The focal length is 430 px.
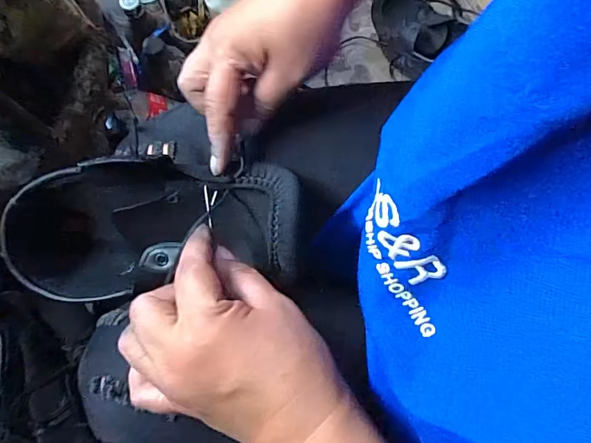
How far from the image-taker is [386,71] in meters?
0.789

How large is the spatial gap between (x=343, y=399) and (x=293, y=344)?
3.6cm

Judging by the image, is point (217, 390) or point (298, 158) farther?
point (298, 158)

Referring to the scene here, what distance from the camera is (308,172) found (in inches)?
11.78

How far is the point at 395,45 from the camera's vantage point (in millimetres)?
740

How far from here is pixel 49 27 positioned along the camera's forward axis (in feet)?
1.502

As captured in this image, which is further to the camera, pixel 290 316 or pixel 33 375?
pixel 33 375

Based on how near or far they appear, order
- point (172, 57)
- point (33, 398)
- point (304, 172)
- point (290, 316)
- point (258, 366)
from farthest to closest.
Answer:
point (172, 57) > point (33, 398) > point (304, 172) > point (290, 316) > point (258, 366)

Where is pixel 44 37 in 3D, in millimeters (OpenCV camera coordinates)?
(-269, -198, 460)

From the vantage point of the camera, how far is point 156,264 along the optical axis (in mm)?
302

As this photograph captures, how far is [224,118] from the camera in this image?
0.869ft

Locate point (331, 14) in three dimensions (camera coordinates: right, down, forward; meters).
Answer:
(0.021, -0.120, 0.247)

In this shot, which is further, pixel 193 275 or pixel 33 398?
pixel 33 398

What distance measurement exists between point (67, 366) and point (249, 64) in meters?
0.502

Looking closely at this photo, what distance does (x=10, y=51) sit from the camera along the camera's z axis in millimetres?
455

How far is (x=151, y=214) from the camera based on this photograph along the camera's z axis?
291 mm

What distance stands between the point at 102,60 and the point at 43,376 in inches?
15.69

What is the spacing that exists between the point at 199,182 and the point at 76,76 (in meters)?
0.298

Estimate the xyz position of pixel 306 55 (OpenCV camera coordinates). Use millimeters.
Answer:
(7, -98, 253)

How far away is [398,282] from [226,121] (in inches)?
6.02

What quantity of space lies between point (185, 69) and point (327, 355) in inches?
7.79

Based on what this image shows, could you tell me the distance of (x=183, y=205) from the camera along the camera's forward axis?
288 mm

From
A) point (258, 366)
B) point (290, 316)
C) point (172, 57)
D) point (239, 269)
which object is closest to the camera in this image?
point (258, 366)
